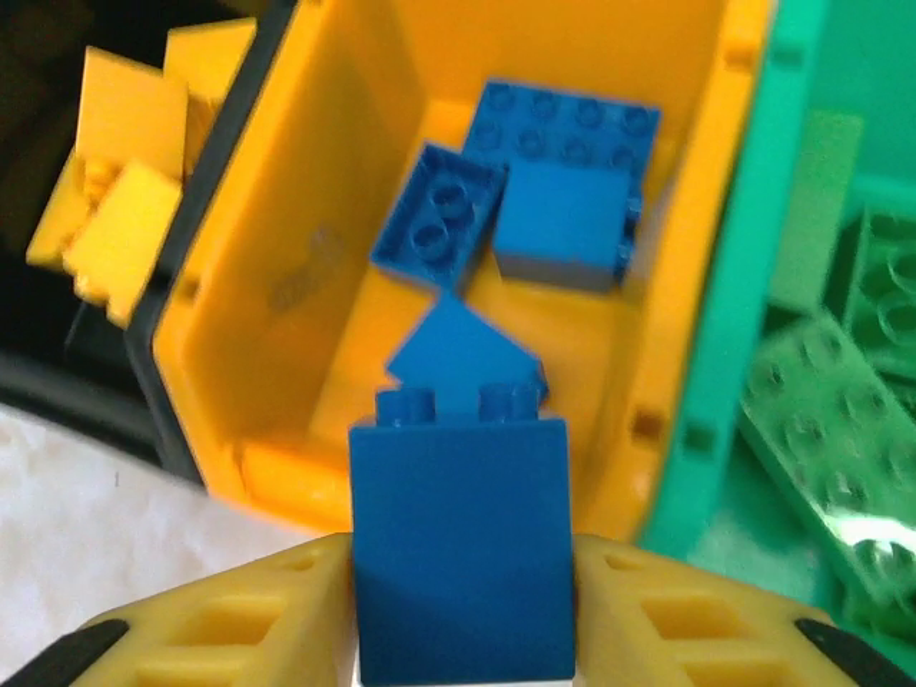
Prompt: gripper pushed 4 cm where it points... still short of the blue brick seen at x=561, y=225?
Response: Yes

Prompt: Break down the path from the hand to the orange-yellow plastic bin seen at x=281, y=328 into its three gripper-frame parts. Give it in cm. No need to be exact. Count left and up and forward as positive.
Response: +5, +0, +9

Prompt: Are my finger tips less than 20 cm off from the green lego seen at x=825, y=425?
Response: Yes

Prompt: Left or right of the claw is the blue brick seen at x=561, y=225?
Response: right

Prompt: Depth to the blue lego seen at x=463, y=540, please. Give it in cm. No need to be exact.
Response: 8

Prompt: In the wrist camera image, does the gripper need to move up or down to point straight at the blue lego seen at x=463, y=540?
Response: up

